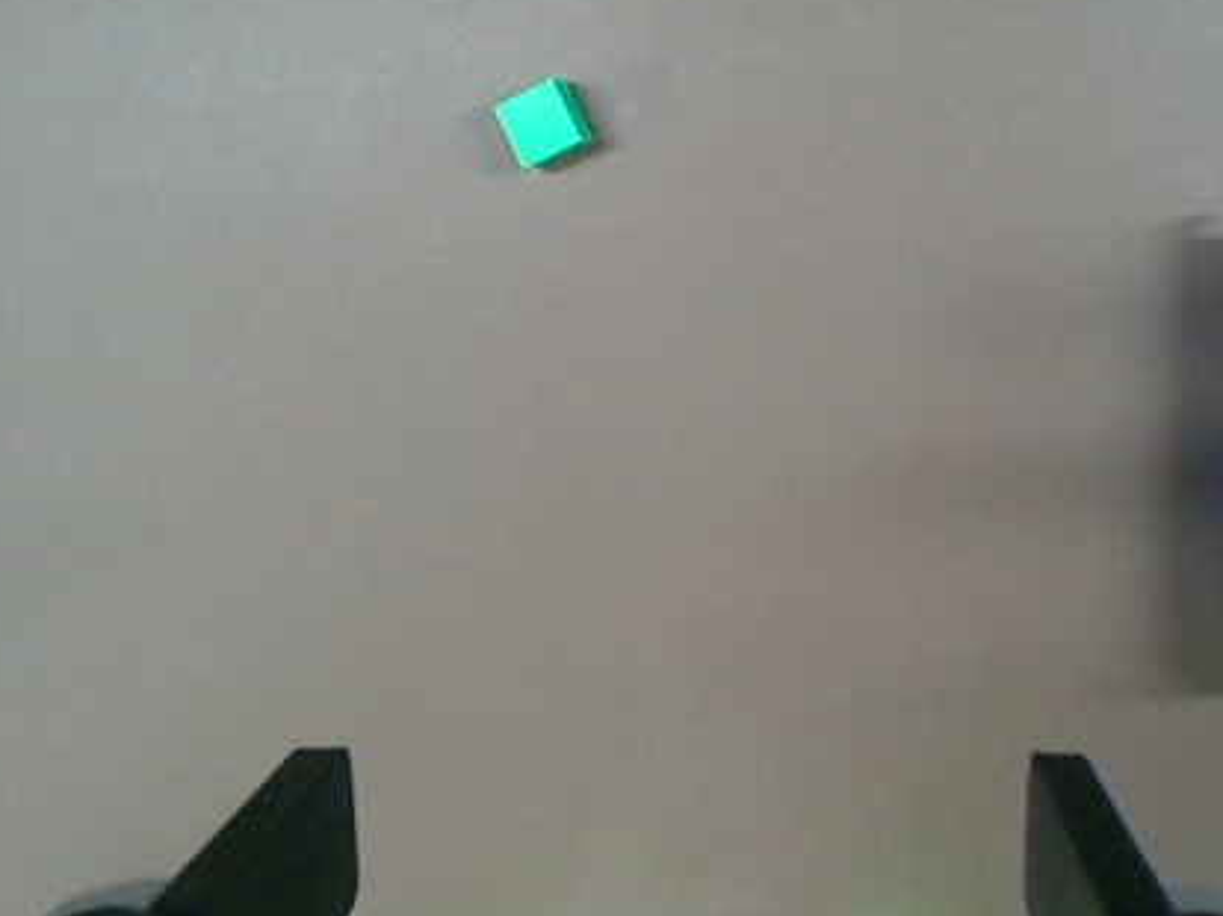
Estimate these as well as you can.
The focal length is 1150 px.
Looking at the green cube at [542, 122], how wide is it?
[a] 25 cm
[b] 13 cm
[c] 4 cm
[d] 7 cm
c
